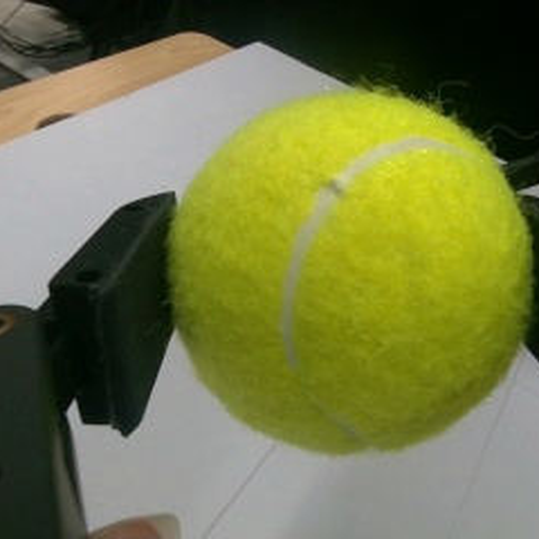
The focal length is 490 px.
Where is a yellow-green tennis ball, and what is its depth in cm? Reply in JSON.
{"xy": [351, 243], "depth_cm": 7.5}
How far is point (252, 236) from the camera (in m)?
0.08
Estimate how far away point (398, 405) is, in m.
0.08
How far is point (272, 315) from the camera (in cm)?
7.9
